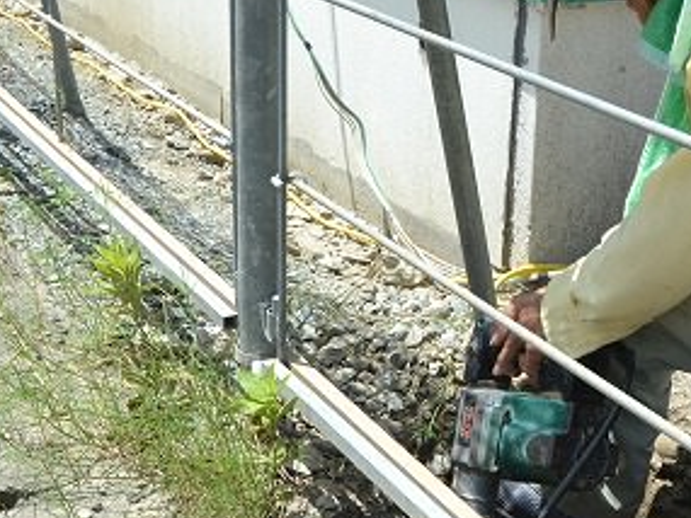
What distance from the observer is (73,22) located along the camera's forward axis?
24.8 ft

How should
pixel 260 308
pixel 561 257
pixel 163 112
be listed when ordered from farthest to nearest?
pixel 163 112 > pixel 561 257 > pixel 260 308

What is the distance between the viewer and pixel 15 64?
20.7ft

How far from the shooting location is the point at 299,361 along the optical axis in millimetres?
2883

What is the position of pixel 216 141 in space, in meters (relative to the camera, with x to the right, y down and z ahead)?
(-0.49, -0.46, 5.65)

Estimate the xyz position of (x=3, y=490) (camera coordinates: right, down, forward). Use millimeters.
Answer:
(-642, 440, 2839)

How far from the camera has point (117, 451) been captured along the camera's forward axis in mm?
2949

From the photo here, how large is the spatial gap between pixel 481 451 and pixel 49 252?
5.62 ft

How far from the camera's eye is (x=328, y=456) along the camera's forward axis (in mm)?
2946

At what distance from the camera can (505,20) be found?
3.93 meters

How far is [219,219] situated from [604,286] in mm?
2352

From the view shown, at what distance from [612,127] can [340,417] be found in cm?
174

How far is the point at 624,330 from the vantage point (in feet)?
8.11

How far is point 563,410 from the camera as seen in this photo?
254 centimetres

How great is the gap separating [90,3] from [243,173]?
466cm

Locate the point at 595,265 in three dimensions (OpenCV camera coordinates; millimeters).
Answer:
(434, 11, 2451)

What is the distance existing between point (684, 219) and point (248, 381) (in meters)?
0.98

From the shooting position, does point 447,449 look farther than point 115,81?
No

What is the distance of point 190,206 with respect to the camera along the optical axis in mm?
4736

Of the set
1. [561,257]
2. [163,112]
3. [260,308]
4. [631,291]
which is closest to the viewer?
[631,291]

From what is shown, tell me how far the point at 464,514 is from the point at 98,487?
860 mm

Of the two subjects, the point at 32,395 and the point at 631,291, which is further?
the point at 32,395
